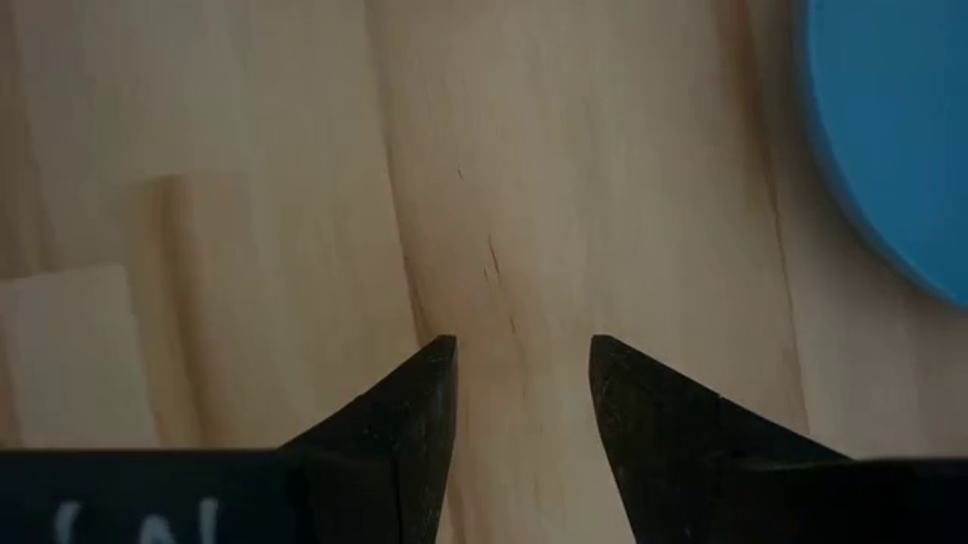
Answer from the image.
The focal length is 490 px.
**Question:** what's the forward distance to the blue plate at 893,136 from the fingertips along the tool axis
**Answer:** about 85 millimetres

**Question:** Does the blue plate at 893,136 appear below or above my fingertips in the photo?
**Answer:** above

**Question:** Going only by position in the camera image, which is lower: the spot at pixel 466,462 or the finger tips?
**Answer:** the spot at pixel 466,462

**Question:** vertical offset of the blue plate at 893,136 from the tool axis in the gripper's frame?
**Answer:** up by 43 millimetres

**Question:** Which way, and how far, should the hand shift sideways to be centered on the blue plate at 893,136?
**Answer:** right by 136 millimetres

